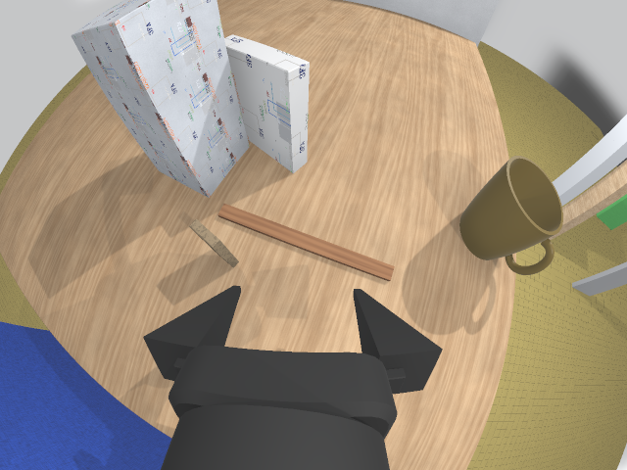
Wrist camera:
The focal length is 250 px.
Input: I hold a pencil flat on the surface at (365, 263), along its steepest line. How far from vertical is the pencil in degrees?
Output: 90 deg
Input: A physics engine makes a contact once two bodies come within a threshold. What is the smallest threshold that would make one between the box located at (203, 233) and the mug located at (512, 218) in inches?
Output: 9.4 in
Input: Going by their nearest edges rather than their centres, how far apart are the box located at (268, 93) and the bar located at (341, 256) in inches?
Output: 2.5 in
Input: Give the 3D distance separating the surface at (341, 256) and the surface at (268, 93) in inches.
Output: 6.4 in
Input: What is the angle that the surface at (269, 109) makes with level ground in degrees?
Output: 90 deg
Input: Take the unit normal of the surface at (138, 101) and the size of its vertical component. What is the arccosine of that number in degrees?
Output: 90 deg
